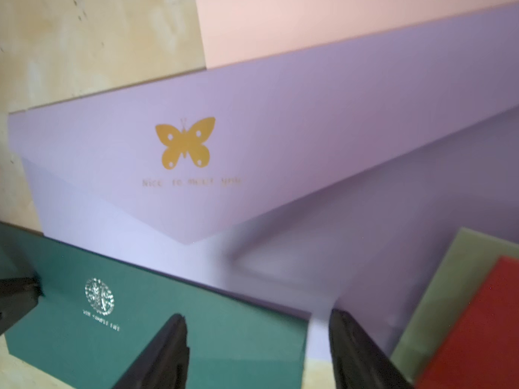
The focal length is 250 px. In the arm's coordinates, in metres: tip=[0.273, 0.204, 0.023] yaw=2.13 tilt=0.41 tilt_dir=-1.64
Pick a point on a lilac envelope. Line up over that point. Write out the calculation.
Lilac envelope: pixel (297, 142)
Going straight down, the gripper lands at: (270, 304)
Error right in the image ≈ 0.009 m
Error up in the image ≈ 0.064 m
Image right, in the arm's axes = (cos(yaw), sin(yaw)) = (cos(2.13), sin(2.13)) = (-0.531, 0.848)
Image up, in the arm's axes = (-sin(yaw), cos(yaw)) = (-0.848, -0.531)
Move = error right * image right + error up * image up = 0.009 * (-0.531, 0.848) + 0.064 * (-0.848, -0.531) = (-0.059, -0.026) m
Goal = tip + move = (0.273, 0.204) + (-0.059, -0.026) = (0.214, 0.178) m
Distance to move = sqrt((-0.059)^2 + (-0.026)^2) = 0.064 m
Lined up before moving (within 0.02 m)? 0.064 >= 0.02, so no
